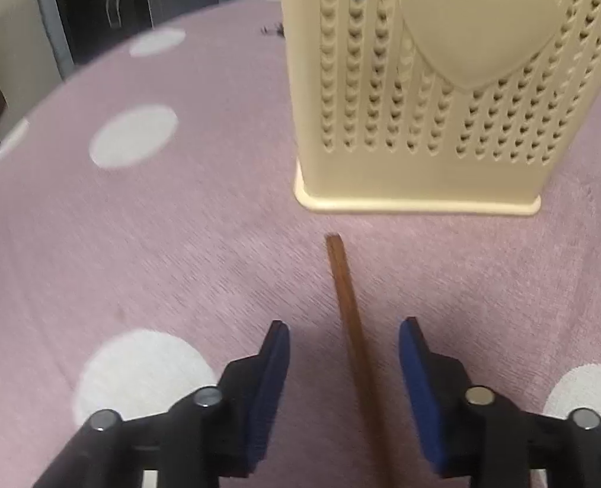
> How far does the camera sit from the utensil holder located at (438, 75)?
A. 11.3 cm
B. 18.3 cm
A
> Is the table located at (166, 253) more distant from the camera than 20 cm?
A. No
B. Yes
A
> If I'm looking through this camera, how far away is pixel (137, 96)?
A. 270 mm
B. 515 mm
A
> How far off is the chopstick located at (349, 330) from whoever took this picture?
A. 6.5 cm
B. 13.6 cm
B
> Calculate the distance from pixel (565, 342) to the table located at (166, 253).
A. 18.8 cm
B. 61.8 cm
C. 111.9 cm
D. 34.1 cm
A
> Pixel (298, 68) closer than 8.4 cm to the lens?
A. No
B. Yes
A
